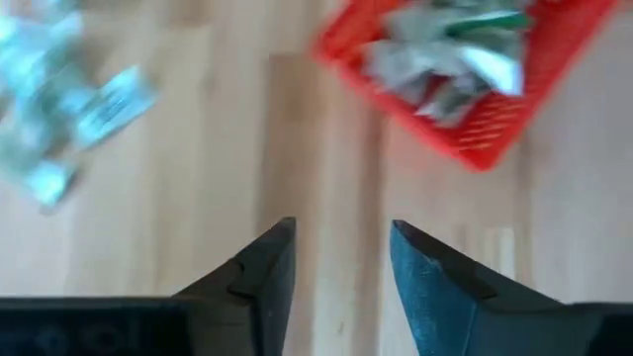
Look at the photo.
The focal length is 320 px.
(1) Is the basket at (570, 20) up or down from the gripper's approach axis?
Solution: up
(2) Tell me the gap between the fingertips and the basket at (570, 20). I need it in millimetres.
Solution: 200 mm
